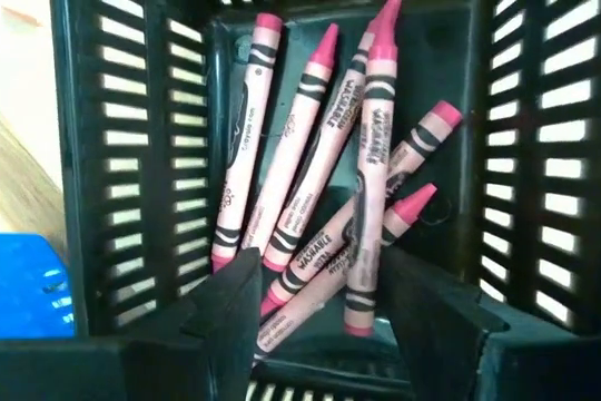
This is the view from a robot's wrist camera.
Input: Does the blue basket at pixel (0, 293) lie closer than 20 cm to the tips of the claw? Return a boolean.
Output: true
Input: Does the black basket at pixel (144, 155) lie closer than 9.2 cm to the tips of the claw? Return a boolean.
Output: true
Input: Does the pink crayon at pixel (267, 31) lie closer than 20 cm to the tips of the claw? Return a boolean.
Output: true
